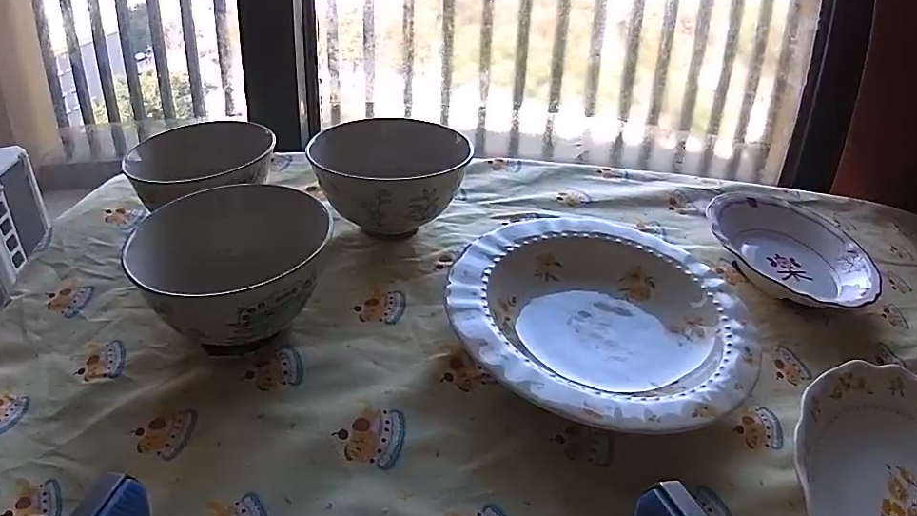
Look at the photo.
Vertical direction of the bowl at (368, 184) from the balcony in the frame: down
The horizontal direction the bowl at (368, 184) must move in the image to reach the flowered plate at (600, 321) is right.
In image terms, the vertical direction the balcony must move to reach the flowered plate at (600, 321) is down.
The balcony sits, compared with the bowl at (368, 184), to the right in the photo.
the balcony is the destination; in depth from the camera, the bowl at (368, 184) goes farther
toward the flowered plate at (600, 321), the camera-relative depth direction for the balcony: closer
